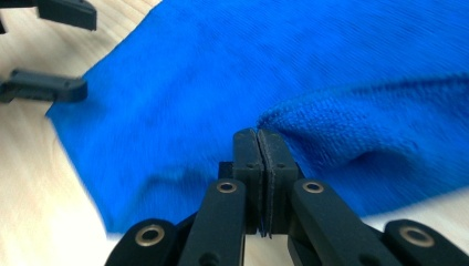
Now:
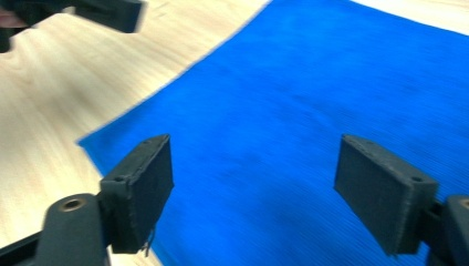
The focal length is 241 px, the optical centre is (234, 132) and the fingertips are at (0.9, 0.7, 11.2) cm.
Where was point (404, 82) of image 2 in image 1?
[401, 21]
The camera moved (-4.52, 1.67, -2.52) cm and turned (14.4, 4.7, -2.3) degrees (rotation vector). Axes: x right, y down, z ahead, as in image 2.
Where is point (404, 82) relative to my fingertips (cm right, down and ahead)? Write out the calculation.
Same point in image 1: (401, 21)
Lens distortion: small
With the camera's turn undone = (401, 21) rotated by (-14.4, -4.7, 2.3) degrees = (365, 97)
Parallax in x = 365 − 404 = -39 px
Pixels from centre = 365 − 234 = 131 px
Depth = (focal length × move right − pixels from centre × move ahead) / parallax = (241 × (-4.52) − 131 × (-2.52)) / (-39) = (-1089.32 − (-330.12)) / (-39) = -759.2 / (-39) = 19.5 cm
Right of the camera ≈ 13.9 cm
Down from the camera ≈ -4.1 cm
Offset = (right, down, depth) − fingertips = (13.9, -4.1, 19.5) − (0.9, 0.7, 11.2) = (13.0, -4.8, 8.3) cm
Between the fingers? no
